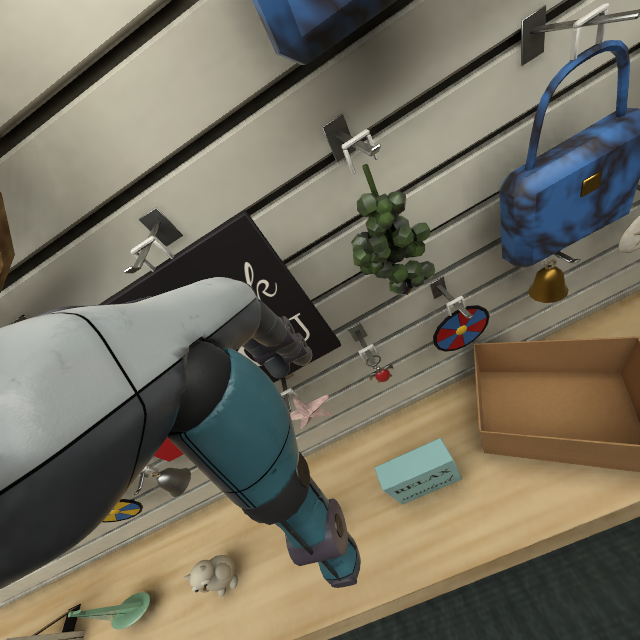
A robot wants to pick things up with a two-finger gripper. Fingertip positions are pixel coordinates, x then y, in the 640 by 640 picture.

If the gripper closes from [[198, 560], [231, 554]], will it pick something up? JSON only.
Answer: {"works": false, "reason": "slips"}

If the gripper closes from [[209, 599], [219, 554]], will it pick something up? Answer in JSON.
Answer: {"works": false, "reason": "slips"}

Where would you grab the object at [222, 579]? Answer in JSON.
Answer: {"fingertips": [[199, 599], [209, 554]]}

